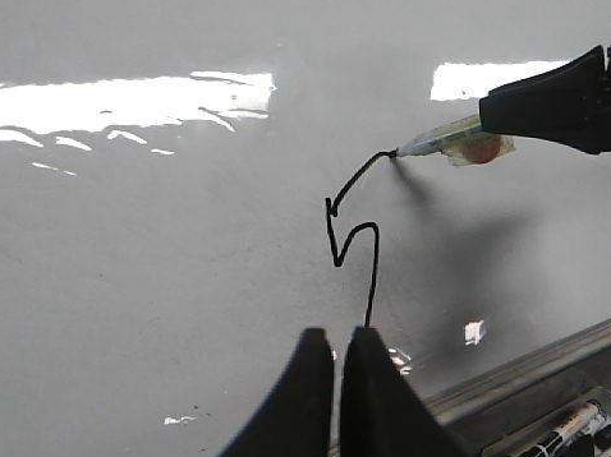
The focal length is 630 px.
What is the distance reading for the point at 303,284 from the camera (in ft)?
1.20

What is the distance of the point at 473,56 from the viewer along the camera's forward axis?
49.2cm

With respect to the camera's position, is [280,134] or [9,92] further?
[280,134]

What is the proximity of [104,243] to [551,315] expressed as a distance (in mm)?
322

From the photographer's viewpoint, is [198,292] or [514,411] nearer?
[198,292]

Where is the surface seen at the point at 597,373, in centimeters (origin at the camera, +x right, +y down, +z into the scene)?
(30.0, 14.9, 64.5)

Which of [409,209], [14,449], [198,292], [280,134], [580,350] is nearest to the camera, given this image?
[14,449]

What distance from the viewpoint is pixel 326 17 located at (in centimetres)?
42.7

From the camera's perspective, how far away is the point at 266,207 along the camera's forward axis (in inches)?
14.47

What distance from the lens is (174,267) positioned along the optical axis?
333 mm

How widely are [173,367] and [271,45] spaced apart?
0.674 feet

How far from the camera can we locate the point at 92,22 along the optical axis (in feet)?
1.13

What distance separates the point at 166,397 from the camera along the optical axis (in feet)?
1.03

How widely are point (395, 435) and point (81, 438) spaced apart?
0.25m

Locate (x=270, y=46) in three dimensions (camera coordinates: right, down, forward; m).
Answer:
(-0.022, -0.116, 0.398)

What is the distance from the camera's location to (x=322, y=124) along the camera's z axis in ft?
1.32

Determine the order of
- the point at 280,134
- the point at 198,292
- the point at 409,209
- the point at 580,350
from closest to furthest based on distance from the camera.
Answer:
1. the point at 198,292
2. the point at 280,134
3. the point at 409,209
4. the point at 580,350

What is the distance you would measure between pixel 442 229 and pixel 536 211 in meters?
0.10

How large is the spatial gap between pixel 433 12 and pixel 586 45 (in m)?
0.19

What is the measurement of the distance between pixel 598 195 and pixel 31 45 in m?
0.44

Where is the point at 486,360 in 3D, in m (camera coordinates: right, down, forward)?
(0.121, 0.088, 0.422)

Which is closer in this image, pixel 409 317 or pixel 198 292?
pixel 198 292

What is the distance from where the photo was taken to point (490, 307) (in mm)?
436
